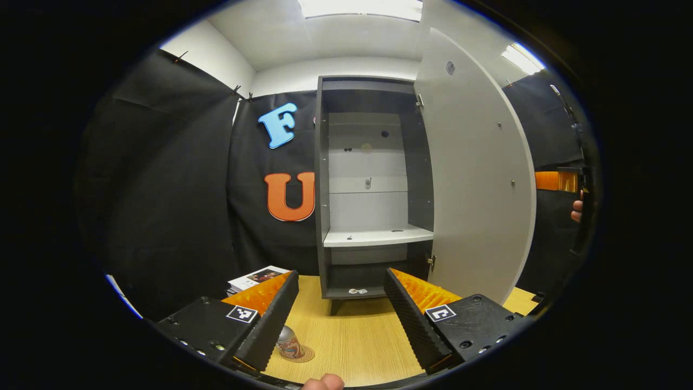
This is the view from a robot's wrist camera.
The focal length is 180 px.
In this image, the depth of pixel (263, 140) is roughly 941 millimetres.
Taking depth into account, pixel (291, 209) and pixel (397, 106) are 766 millimetres apart.
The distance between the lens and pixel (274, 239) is 870 millimetres.
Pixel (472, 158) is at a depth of 294 millimetres.
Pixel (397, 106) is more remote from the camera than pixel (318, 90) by 145 millimetres.
